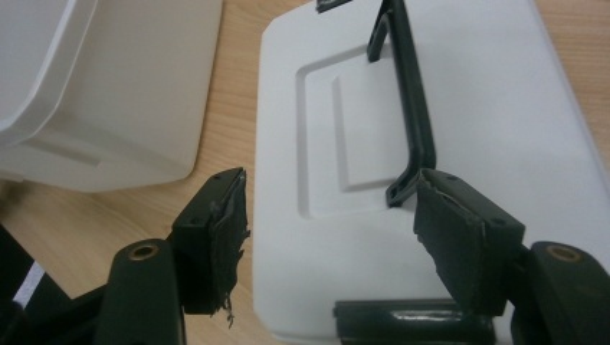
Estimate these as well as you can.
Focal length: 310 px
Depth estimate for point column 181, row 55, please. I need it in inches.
10.3 inches
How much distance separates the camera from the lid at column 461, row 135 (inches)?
6.4 inches
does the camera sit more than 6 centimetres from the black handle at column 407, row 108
yes
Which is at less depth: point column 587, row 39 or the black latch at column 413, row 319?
the black latch at column 413, row 319
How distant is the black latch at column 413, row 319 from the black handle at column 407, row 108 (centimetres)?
9.4 centimetres
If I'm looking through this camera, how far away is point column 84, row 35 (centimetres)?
18.1 centimetres
